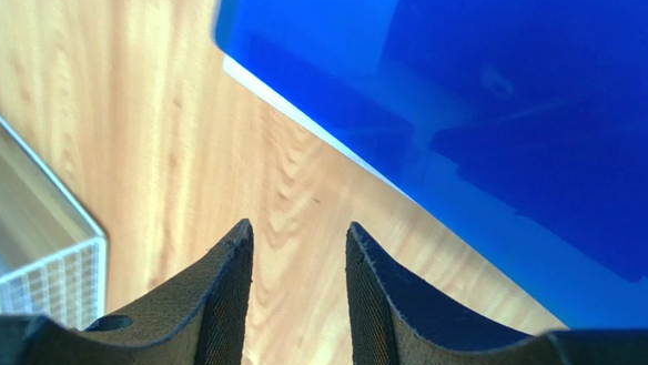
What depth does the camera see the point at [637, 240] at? ~14.3 cm.
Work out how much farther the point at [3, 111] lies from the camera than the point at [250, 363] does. ~12.1 cm.
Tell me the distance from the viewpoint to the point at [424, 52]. ~16.3 cm.
